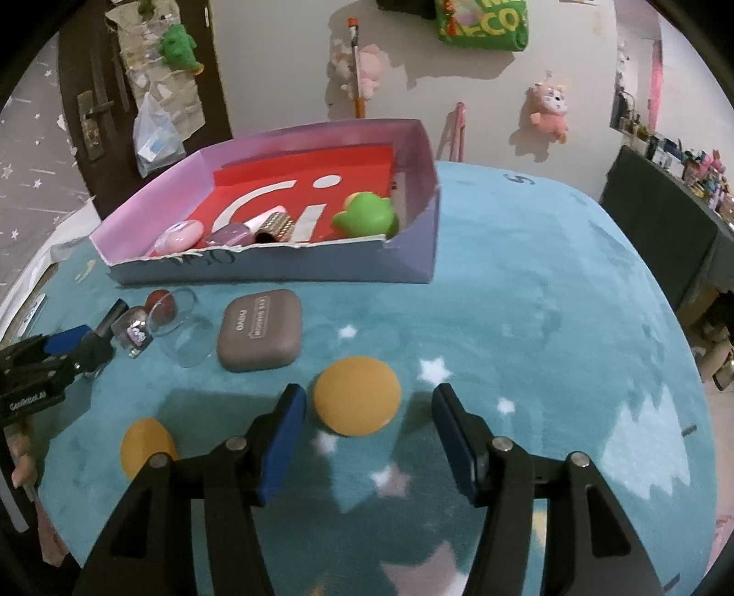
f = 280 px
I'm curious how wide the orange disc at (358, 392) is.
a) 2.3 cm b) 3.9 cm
b

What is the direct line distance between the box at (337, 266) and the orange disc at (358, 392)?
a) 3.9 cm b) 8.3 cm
b

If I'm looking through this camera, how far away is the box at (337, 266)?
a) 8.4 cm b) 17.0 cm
b

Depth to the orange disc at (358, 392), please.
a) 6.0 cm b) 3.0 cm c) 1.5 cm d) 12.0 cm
d

